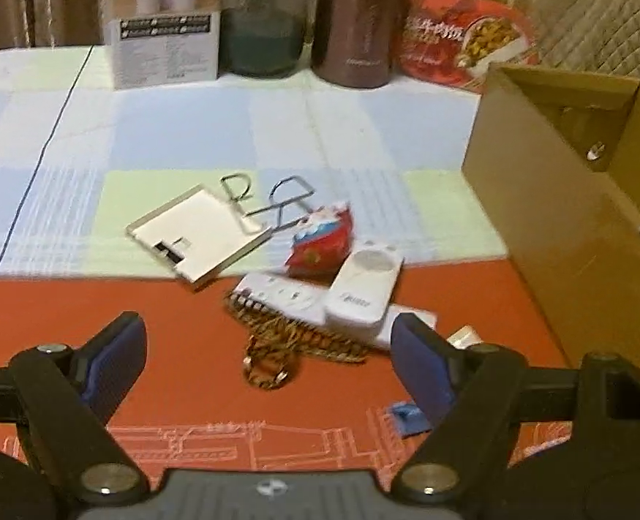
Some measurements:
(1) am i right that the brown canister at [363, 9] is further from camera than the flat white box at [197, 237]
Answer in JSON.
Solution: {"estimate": true}
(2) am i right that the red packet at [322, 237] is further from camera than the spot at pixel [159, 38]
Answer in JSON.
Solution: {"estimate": false}
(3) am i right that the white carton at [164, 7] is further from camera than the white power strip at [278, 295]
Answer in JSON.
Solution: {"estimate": true}
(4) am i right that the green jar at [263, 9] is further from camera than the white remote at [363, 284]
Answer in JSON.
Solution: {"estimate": true}
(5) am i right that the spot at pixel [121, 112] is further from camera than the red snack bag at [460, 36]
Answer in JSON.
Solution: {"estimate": false}
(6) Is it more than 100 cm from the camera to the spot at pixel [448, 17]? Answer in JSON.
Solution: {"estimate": false}
